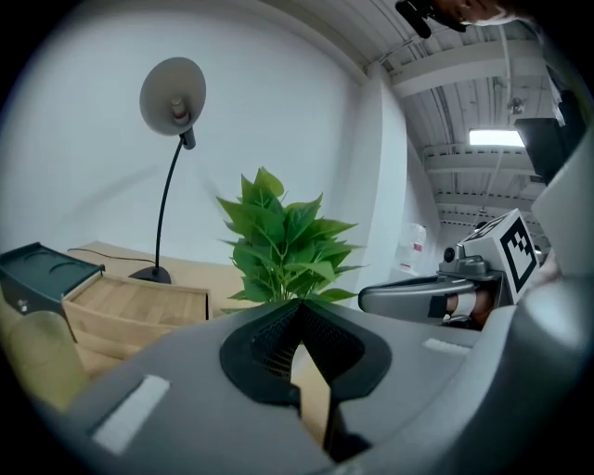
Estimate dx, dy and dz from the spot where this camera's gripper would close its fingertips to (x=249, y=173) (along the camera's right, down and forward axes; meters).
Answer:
(-0.238, -0.333, 0.480)

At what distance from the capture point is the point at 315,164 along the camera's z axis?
30.37 inches

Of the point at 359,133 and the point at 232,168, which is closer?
the point at 232,168

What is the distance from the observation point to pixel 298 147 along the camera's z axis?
27.44 inches

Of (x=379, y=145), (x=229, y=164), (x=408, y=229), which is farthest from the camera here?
(x=408, y=229)

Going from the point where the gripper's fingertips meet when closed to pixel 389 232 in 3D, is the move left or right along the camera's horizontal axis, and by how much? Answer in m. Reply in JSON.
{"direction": "right", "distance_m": 0.646}

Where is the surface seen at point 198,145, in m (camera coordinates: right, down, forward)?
(-0.423, -0.376, 0.449)

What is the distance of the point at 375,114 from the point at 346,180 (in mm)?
608

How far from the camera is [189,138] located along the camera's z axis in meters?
0.298

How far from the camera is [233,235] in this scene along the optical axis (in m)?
0.590

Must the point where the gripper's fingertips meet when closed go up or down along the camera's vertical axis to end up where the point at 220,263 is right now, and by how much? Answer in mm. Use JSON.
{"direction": "down", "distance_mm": 77}

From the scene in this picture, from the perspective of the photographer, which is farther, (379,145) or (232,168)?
(379,145)

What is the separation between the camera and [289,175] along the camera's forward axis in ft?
2.286

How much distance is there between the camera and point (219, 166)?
517 millimetres

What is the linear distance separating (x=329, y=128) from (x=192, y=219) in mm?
958

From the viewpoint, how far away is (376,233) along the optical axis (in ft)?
2.665

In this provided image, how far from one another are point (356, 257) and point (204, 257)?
2.655ft

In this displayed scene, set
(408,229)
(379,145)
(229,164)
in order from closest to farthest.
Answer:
(229,164) → (379,145) → (408,229)

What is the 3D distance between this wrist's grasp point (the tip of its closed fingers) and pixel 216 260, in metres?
0.591

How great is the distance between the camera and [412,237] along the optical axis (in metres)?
1.142

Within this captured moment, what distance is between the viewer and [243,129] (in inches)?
20.99

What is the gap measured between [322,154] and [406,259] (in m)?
1.211

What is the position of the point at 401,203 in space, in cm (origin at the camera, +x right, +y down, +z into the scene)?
(83.7, -25.8, 99.0)

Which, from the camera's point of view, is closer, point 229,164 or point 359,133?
point 229,164

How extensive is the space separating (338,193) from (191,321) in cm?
94.9

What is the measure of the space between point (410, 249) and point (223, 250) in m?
1.515

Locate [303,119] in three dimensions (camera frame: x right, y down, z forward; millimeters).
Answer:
(26, -678, 681)
